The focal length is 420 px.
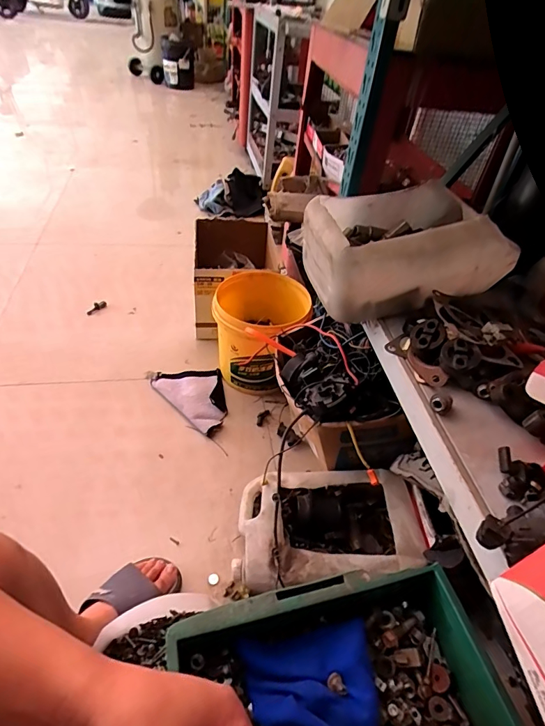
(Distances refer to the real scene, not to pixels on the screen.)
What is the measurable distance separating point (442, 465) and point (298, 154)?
1113 millimetres

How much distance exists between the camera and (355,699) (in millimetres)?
483

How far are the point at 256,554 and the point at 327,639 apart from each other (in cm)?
26.6

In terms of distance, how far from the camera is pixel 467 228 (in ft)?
2.155

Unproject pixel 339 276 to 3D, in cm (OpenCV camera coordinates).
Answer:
(10.5, -13.6, 65.8)

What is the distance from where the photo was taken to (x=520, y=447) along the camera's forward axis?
1.777ft

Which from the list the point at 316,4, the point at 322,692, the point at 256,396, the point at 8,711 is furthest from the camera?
the point at 316,4

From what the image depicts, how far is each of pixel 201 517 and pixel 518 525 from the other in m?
0.650

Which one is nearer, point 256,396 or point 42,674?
point 42,674

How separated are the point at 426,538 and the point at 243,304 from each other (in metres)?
0.733

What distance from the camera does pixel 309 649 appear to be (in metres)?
0.526

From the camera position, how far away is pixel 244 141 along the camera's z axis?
2.455 metres

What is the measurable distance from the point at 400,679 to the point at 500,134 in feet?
3.196

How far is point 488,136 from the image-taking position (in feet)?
2.583

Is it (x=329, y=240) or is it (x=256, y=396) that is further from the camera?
(x=256, y=396)

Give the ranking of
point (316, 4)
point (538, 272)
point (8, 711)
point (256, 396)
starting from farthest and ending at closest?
point (316, 4) → point (256, 396) → point (538, 272) → point (8, 711)

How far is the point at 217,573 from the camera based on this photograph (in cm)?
82.2

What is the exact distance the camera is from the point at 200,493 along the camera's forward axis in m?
0.945

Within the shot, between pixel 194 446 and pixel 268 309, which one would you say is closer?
pixel 194 446

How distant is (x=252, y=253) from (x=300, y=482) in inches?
34.27

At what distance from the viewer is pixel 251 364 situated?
1.070 m

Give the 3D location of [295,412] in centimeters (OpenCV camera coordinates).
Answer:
(4.5, 9.7, 82.5)

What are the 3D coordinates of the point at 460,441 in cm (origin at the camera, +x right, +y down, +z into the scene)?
(24.3, 10.1, 54.0)
